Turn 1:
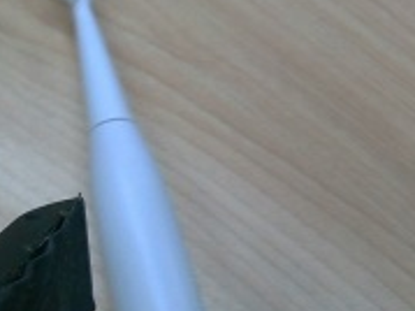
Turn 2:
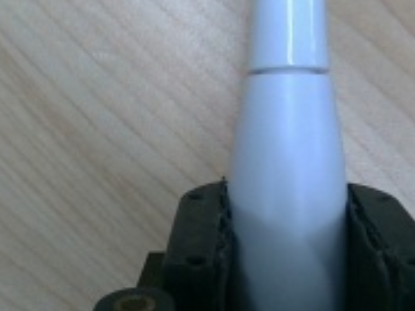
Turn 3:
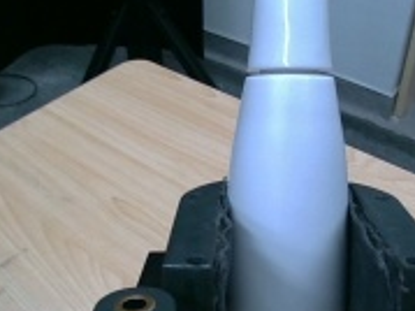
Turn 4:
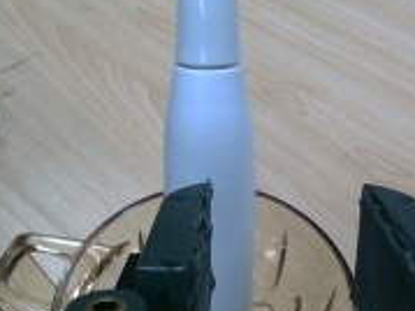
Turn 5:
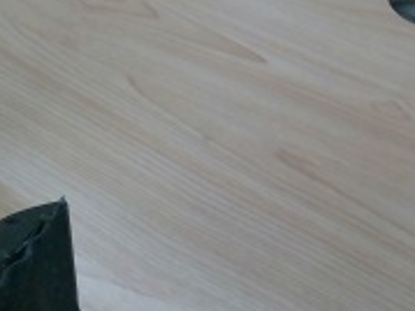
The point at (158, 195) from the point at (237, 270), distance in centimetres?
approx. 5.1 centimeters
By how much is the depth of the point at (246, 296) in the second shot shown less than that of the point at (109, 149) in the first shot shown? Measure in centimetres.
7.6 centimeters
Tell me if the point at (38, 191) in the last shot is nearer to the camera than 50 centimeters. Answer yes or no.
yes
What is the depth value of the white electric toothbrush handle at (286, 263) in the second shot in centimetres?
approx. 8.7 centimeters
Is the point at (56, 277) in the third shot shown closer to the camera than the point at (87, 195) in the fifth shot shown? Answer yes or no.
no
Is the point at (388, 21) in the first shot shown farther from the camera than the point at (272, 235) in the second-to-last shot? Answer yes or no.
yes
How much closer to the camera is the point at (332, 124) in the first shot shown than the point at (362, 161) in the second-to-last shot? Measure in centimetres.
8.9 centimeters
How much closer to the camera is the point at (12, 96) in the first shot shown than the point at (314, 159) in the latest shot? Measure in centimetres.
5.8 centimeters
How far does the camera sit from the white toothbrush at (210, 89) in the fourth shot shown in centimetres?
approx. 11.7 centimeters
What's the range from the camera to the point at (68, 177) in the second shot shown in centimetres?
approx. 12.0 centimeters
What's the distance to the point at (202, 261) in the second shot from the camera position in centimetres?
approx. 7.5 centimeters
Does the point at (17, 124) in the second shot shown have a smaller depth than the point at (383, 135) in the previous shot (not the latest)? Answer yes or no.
yes
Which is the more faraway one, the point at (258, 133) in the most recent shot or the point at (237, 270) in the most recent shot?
the point at (258, 133) in the most recent shot
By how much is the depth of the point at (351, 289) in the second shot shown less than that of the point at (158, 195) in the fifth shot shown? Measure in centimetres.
14.5 centimeters
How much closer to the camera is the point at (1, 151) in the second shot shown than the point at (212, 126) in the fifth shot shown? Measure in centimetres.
13.7 centimeters
